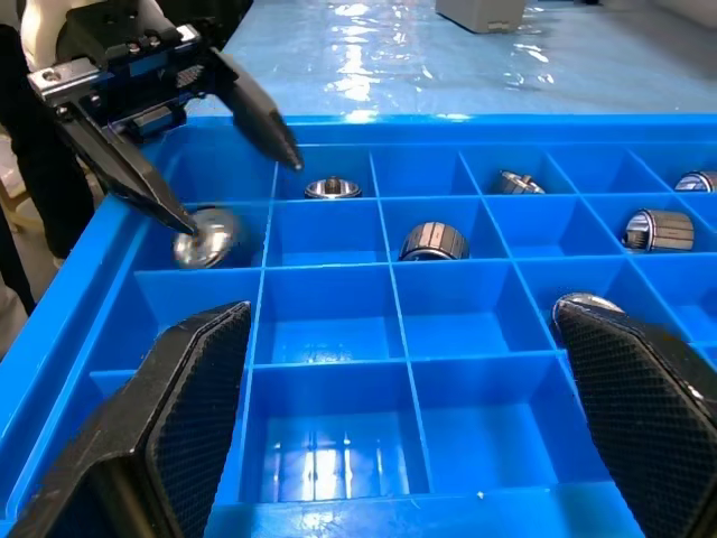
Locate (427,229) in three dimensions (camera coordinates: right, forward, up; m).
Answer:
(0.037, 0.212, 0.019)

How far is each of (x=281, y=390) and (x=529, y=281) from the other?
0.121 m

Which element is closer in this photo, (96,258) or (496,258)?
(96,258)

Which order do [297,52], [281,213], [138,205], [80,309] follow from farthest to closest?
[297,52]
[281,213]
[138,205]
[80,309]

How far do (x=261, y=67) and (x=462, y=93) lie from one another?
22.2 centimetres

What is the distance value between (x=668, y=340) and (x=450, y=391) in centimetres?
10.2

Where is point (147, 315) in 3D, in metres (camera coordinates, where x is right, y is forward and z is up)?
(-0.089, 0.189, -0.020)

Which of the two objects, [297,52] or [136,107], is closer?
[136,107]

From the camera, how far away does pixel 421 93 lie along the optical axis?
0.441m

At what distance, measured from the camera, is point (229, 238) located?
0.670ft

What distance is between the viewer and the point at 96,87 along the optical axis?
18.3 cm

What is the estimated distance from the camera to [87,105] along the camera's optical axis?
0.603 ft

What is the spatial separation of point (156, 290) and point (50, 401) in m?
0.069

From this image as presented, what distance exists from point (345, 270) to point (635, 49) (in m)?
0.615

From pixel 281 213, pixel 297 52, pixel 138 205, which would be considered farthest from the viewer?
pixel 297 52

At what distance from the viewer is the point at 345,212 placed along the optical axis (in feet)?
0.730

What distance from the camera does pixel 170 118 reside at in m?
0.218

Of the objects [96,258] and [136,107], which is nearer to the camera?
[96,258]

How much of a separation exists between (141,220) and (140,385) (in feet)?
0.515

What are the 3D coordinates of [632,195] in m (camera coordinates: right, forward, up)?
(0.148, 0.229, 0.039)

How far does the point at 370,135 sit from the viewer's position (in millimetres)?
247

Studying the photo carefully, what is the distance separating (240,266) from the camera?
0.214 m

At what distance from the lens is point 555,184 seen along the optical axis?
25.1 cm
